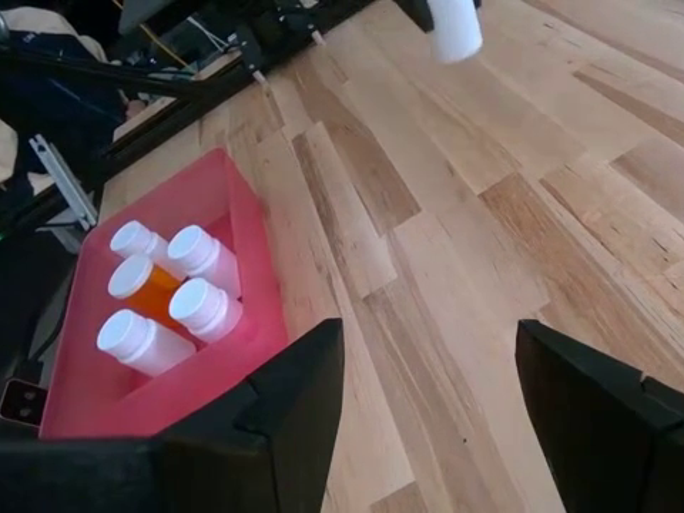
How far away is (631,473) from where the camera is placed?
0.197ft

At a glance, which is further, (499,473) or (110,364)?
(110,364)

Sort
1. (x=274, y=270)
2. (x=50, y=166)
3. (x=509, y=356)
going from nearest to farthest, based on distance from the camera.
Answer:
(x=509, y=356) → (x=274, y=270) → (x=50, y=166)

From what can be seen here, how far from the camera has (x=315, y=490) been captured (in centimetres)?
8.3

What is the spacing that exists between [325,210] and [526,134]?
199 millimetres

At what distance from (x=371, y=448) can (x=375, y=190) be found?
23.5cm

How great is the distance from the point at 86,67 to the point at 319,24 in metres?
0.34

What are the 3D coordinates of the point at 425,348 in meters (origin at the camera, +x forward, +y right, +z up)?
(0.316, 0.058, -0.063)

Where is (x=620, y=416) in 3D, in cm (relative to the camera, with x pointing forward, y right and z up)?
(6.2, 4.0, -2.3)

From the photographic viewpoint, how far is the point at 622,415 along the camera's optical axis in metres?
0.06

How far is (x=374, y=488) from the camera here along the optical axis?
280 mm

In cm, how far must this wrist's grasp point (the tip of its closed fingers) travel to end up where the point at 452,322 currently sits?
21.8

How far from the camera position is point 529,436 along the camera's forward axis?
250 mm

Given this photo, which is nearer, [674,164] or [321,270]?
[674,164]

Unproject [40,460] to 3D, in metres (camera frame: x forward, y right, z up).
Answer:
(0.039, -0.024, -0.016)

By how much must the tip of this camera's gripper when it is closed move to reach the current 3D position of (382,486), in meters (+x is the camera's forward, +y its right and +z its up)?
(0.170, 0.003, -0.120)

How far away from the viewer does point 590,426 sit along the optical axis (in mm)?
70

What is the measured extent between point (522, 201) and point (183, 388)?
0.958ft

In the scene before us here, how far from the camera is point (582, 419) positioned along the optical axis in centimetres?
7.3

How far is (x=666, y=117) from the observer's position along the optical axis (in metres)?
0.32

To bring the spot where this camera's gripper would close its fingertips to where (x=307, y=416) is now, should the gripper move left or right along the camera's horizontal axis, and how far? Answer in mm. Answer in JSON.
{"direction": "left", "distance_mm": 27}

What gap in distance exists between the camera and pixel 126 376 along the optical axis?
45.8cm

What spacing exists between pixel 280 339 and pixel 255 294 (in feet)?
0.13

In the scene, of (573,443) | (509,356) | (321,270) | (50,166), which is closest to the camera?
(573,443)

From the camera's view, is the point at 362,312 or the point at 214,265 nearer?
the point at 362,312

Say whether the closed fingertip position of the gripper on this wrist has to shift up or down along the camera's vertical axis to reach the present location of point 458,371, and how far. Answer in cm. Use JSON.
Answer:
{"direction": "down", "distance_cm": 5.6}

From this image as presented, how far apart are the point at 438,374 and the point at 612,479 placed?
9.48 inches
